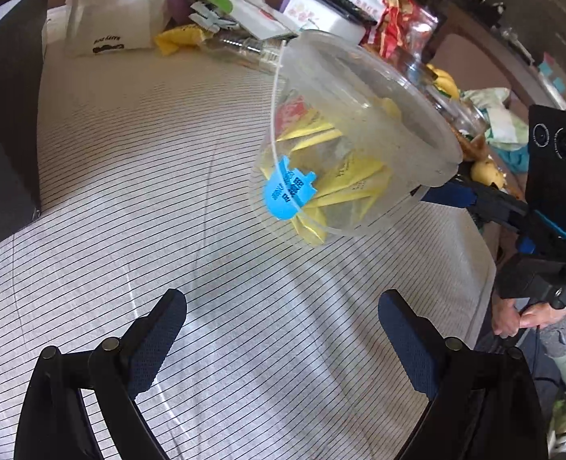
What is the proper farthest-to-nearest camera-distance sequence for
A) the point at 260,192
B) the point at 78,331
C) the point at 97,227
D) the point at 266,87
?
the point at 266,87 > the point at 260,192 > the point at 97,227 > the point at 78,331

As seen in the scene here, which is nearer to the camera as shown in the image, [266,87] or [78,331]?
[78,331]

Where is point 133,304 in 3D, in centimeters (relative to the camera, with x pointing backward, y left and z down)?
(-11.4, 8.1, 4.1)

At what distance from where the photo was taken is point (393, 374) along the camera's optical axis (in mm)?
154

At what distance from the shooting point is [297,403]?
0.402ft

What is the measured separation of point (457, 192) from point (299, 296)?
0.13 m

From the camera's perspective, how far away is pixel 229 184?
177 mm

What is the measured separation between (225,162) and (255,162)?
0.03 meters

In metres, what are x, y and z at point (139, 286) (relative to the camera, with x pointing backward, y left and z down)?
(-0.120, 0.079, 0.032)

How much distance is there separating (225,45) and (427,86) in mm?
344

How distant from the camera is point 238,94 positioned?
23.4cm

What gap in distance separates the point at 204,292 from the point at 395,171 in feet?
0.38

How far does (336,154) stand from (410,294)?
0.16 metres

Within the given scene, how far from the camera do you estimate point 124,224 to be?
13.1cm

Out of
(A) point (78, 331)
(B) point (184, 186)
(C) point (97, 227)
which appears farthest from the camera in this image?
(B) point (184, 186)

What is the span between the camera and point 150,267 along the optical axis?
0.419ft

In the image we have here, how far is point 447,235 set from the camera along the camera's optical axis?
0.891ft

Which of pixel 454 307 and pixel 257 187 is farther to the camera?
pixel 454 307

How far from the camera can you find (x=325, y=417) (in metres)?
0.12

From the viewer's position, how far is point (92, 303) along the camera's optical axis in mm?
103

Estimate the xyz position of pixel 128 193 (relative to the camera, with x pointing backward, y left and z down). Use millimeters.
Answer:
(-140, 101, -23)

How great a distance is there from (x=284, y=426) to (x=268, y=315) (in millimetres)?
71

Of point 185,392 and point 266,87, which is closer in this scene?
point 185,392
